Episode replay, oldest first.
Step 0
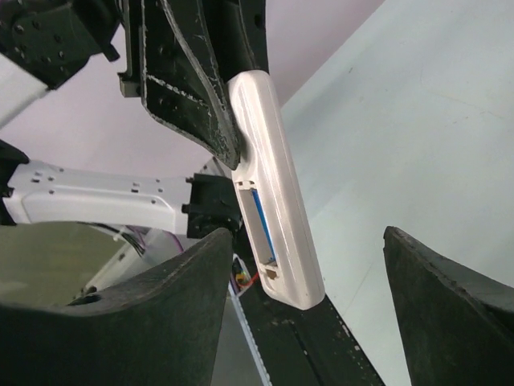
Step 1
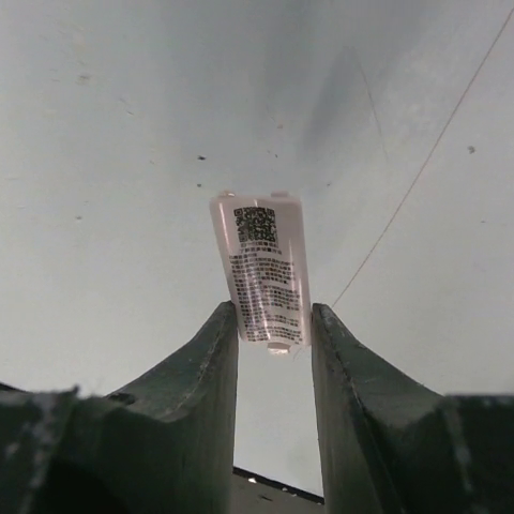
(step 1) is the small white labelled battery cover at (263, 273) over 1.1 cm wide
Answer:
Yes
